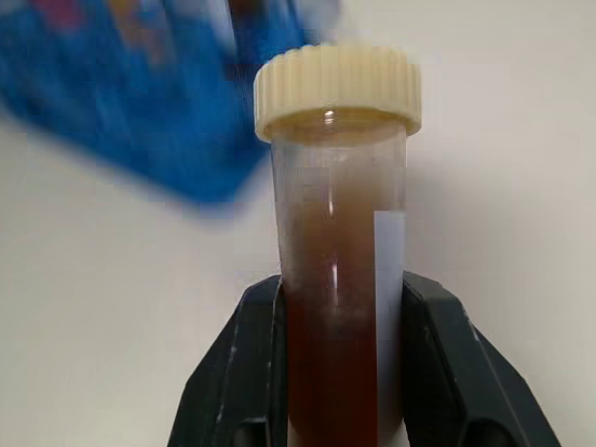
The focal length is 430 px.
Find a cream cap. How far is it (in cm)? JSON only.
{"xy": [323, 76], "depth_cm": 7.5}
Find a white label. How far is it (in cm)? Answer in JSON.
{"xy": [393, 443], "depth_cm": 8.1}
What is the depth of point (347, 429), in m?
0.08
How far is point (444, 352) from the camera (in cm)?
6.4
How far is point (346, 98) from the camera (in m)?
0.07
